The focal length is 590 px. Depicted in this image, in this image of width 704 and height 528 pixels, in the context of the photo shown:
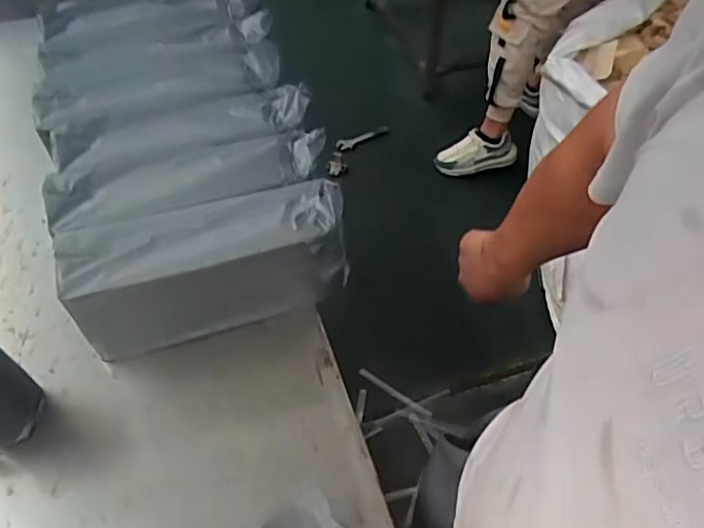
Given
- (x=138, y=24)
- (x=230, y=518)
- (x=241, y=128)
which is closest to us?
(x=230, y=518)

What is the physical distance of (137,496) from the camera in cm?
61.4

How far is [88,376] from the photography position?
0.706 meters

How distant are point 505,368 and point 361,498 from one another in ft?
3.833

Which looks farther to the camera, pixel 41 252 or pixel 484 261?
pixel 41 252

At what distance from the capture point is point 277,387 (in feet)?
2.264

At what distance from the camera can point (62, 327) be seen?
29.31 inches

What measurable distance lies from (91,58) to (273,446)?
1.896 feet

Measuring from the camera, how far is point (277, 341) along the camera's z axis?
0.737 meters

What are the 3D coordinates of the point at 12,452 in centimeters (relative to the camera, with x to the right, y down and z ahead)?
(-37.0, 20.6, 65.5)

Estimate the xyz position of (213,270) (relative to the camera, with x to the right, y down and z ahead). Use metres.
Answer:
(-0.149, 0.007, 0.645)

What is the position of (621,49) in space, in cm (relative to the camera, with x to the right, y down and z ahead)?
(75.2, -59.7, 165.4)

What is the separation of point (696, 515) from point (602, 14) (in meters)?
1.909

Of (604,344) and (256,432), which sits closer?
(604,344)

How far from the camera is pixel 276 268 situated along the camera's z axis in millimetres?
676

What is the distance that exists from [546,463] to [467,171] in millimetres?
1915

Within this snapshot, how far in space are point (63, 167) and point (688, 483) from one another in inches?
27.93

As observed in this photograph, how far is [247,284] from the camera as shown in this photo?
0.683m

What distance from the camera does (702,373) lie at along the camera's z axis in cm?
21.2

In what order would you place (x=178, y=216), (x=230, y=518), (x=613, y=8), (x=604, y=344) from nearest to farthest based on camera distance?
(x=604, y=344)
(x=230, y=518)
(x=178, y=216)
(x=613, y=8)

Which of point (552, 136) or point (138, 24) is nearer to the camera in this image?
point (138, 24)

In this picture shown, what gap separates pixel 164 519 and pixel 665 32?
2.019 metres

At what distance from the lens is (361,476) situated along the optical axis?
63.0 centimetres
